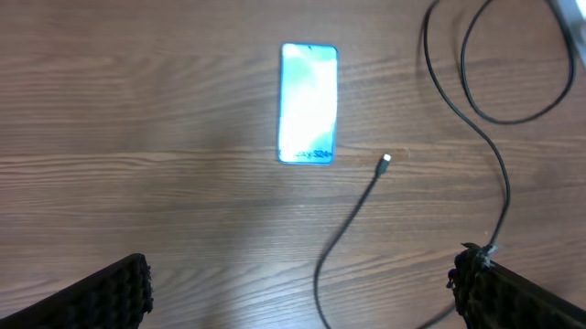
1. length the phone please
Around 15.9 cm long.
2. In the real world, how wide is the phone?
Approximately 7.5 cm.
